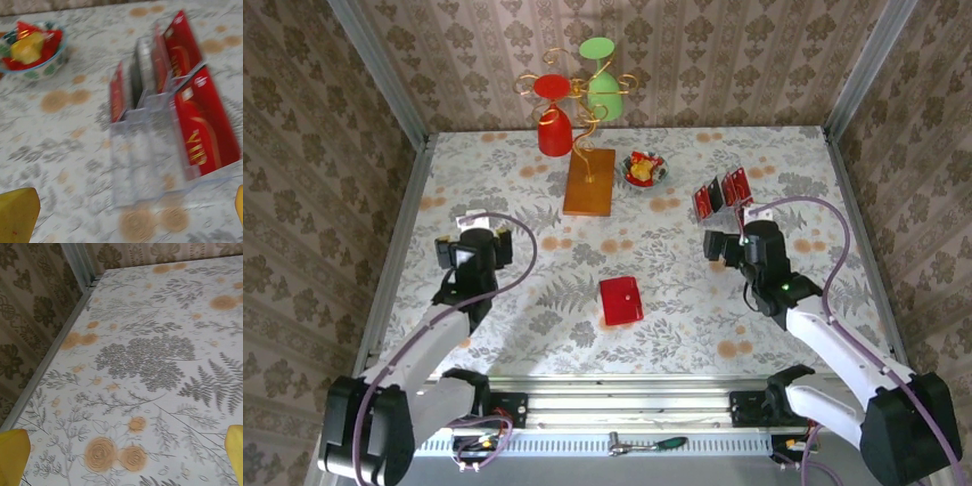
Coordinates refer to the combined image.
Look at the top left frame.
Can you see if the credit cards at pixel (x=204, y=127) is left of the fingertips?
Nope.
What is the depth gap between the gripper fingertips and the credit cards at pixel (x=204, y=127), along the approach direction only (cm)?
Approximately 7.3 cm.
